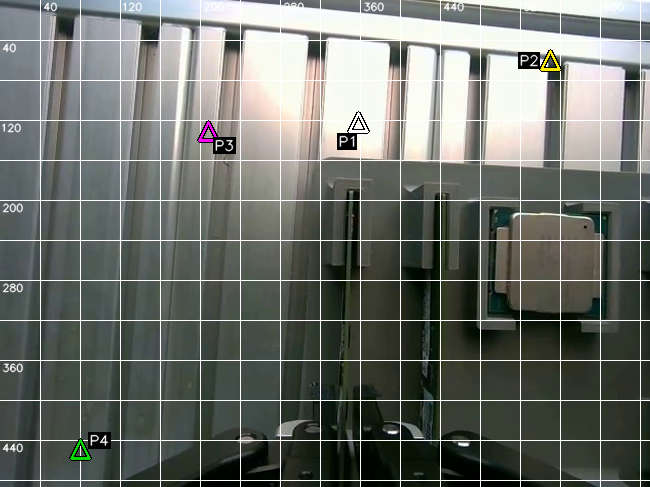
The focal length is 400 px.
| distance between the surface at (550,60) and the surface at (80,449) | 11.5 inches. |
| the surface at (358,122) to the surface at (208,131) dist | 2.8 inches. |
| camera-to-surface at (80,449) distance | 7.1 inches. |
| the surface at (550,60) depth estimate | 7.8 inches. |
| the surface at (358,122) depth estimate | 7.5 inches. |
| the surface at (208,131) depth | 7.4 inches. |
